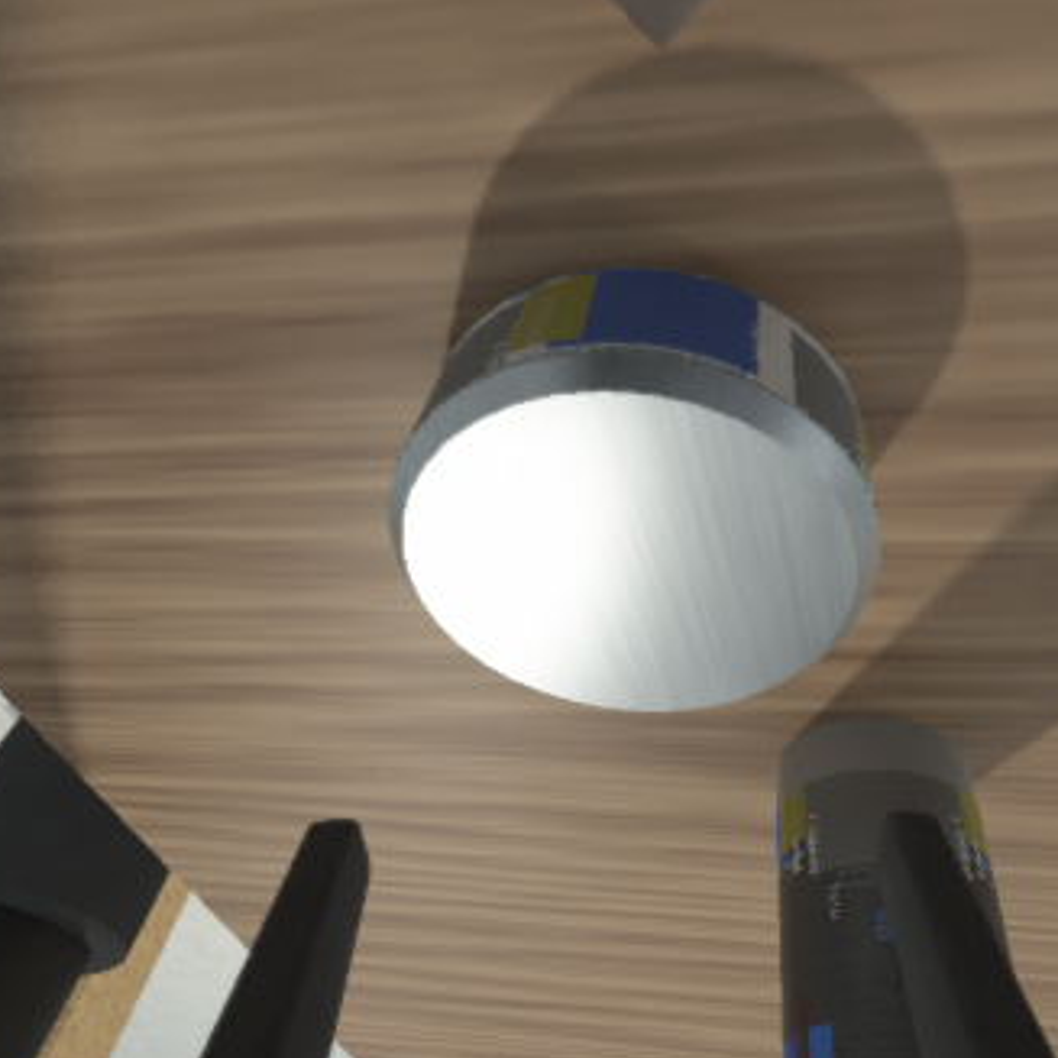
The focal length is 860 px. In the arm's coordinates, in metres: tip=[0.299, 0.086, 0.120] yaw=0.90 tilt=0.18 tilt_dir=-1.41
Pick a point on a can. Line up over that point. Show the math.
Can: at (639, 493)
Where the gripper would land: (653, 577)
Offset right in the picture: about -0.002 m
Offset up in the picture: about 0.019 m
Picture right, in the arm's axes = (cos(yaw), sin(yaw)) = (cos(0.90), sin(0.90)) = (0.622, 0.783)
Picture up, in the arm's axes = (-sin(yaw), cos(yaw)) = (-0.783, 0.622)
Move = offset right * picture right + offset up * picture up = -0.002 * (0.622, 0.783) + 0.019 * (-0.783, 0.622) = (-0.016, 0.010) m
Target = tip + move = (0.299, 0.086) + (-0.016, 0.010) = (0.283, 0.096) m
Length of the move = sqrt((-0.016)^2 + 0.010^2) = 0.019 m
Lined up to begin with (within 0.02 m)? 0.019 < 0.02, so yes
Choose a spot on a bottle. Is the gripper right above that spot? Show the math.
Bottle: at (842, 907)
Where the gripper would land: (653, 577)
Offset right in the picture: about 0.045 m
Offset up in the picture: about -0.088 m
Picture right, in the arm's axes = (cos(yaw), sin(yaw)) = (cos(0.90), sin(0.90)) = (0.622, 0.783)
Picture up, in the arm's axes = (-sin(yaw), cos(yaw)) = (-0.783, 0.622)
Move = offset right * picture right + offset up * picture up = 0.045 * (0.622, 0.783) + (-0.088) * (-0.783, 0.622) = (0.097, -0.020) m
Target = tip + move = (0.299, 0.086) + (0.097, -0.020) = (0.396, 0.066) m
Length of the move = sqrt(0.097^2 + (-0.020)^2) = 0.099 m
Lined up (within 0.02 m)? 0.099 >= 0.02, so no
